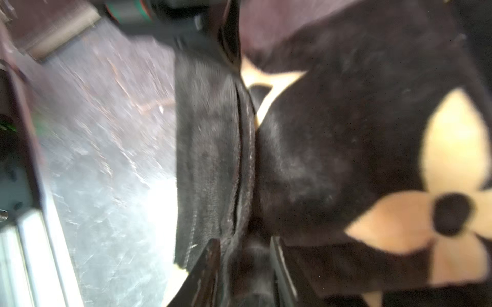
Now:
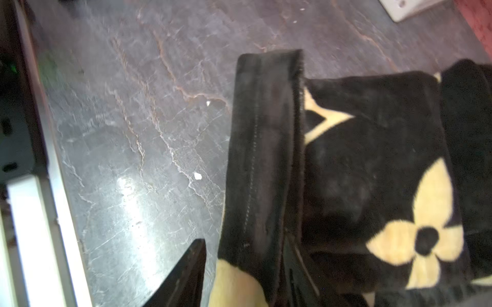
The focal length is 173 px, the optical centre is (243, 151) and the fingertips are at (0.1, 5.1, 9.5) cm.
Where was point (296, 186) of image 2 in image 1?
[246, 174]
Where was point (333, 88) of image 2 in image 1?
[283, 47]
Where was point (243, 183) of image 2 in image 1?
[189, 182]
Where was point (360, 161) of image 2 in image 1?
[326, 126]
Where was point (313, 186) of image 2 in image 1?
[273, 170]
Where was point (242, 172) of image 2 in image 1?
[187, 171]
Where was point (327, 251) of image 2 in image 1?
[294, 244]
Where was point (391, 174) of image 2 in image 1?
[379, 132]
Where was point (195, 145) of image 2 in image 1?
[153, 153]
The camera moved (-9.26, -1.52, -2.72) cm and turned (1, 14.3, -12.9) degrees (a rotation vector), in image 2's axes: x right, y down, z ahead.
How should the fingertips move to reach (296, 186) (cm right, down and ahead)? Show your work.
Same point in image 1: (246, 174)
Lens distortion: small
With the camera's turn undone = (246, 174) rotated by (-1, -14.3, 12.9) degrees = (197, 173)
Parallax in x = 197 - 296 = -99 px
Pixels from centre = 197 - 243 = -46 px
Depth = (focal length * move right - pixels from centre * move ahead) / parallax = (173 * (-9.26) - (-46) * (-2.72)) / (-99) = (-1601.98 - 125.12) / (-99) = -1727.1 / (-99) = 17.4 cm
Right of the camera ≈ 5.4 cm
Down from the camera ≈ 3.2 cm
Offset = (right, down, depth) - fingertips = (5.4, 3.2, 17.4) - (0.1, 5.1, 9.5) = (5.3, -1.9, 7.9) cm
Would closing now pinch that exact spot? no
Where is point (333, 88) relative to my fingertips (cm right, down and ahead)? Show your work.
Same point in image 1: (283, 47)
Lens distortion: small
With the camera's turn undone = (283, 47) rotated by (-1, -14.3, 12.9) degrees = (260, 61)
Parallax in x = 260 - 333 = -73 px
Pixels from centre = 260 - 243 = 17 px
Depth = (focal length * move right - pixels from centre * move ahead) / parallax = (173 * (-9.26) - 17 * (-2.72)) / (-73) = (-1601.98 - (-46.24)) / (-73) = -1555.74 / (-73) = 21.3 cm
Right of the camera ≈ 11.3 cm
Down from the camera ≈ -7.3 cm
Offset = (right, down, depth) - fingertips = (11.3, -7.3, 21.3) - (0.1, 5.1, 9.5) = (11.2, -12.4, 11.8) cm
Would closing now pinch that exact spot? no
